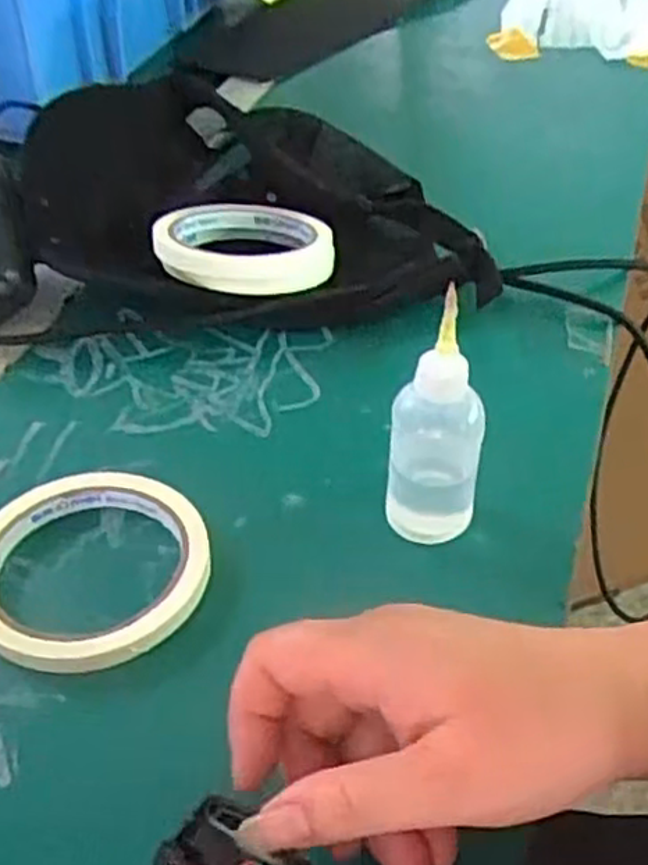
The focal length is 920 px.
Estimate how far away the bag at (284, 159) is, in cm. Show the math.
Edges: (23, 143), (493, 300)
Physical size ≈ 28.5 cm
Apparent size = √((493 - 23)² + (300 - 143)²) = 496 px
Depth = focal length × physical size / apparent size = 920 × 28.5 / 496 = 52.9 cm
